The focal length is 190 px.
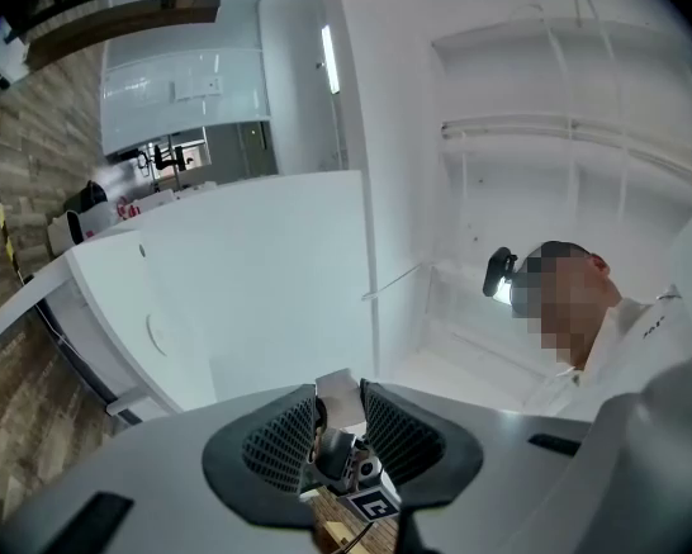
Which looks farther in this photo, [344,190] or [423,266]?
[423,266]

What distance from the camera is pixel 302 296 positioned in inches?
51.79

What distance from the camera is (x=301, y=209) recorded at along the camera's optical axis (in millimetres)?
1153

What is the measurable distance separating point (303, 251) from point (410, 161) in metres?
1.317

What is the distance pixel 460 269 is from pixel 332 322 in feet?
5.573

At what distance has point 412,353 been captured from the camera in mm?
2626

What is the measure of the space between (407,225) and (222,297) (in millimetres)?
1667

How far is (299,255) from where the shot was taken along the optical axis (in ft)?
4.027

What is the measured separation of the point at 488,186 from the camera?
1734 millimetres

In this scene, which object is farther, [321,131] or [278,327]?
[321,131]

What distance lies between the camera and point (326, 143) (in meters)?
2.637

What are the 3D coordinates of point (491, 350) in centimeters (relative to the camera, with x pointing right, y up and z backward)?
(188.0, -93.2, -201.8)

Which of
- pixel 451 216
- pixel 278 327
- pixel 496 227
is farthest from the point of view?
pixel 451 216

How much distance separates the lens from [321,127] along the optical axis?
2595 mm

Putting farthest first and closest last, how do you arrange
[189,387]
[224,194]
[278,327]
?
[278,327] → [224,194] → [189,387]

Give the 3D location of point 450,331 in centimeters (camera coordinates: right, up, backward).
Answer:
(145.0, -74.5, -239.0)

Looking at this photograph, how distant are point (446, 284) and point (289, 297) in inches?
77.69

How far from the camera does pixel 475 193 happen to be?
6.106 ft

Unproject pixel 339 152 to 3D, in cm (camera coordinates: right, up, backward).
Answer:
(-10.5, 183.7, -257.4)

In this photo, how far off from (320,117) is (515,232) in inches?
123.43

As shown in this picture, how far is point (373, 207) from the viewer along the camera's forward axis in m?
1.463

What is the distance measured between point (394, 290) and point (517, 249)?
4.843 feet

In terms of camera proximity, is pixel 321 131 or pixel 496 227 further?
pixel 321 131
